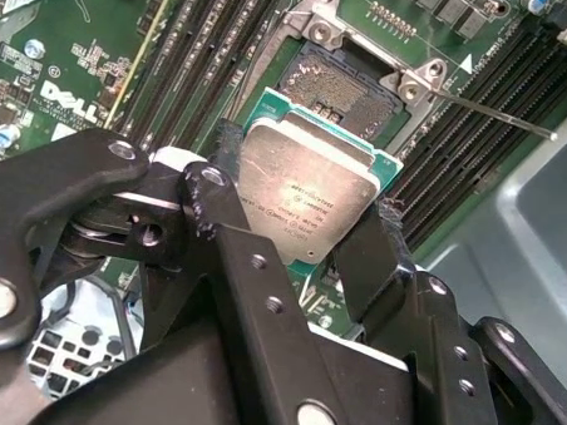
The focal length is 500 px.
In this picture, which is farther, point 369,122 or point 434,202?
point 434,202

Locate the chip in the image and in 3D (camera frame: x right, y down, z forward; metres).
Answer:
(316, 182), at (0.009, -0.009, 0.144)

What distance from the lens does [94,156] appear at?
9.6 cm

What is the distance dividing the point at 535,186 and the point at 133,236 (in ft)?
0.635

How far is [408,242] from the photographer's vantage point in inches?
10.20

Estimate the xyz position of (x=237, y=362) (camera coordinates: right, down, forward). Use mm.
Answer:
(-6, 21, 70)

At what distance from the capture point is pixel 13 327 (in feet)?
0.190

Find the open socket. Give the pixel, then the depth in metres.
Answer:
(333, 80), 0.211 metres

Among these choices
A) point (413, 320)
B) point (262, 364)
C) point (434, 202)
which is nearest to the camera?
point (262, 364)

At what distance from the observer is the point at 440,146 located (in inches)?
9.07

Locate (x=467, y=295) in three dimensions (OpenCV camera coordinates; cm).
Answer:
(8.4, 3.8, 22.9)

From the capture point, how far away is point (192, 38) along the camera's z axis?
0.202 m

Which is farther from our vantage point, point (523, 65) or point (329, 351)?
point (523, 65)

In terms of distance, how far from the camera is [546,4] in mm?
196

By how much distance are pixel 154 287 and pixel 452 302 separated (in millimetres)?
69

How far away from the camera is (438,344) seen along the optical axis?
0.318 feet

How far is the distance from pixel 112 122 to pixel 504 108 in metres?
0.175

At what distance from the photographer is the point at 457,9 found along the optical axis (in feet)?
0.633

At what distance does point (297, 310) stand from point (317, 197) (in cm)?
7.1
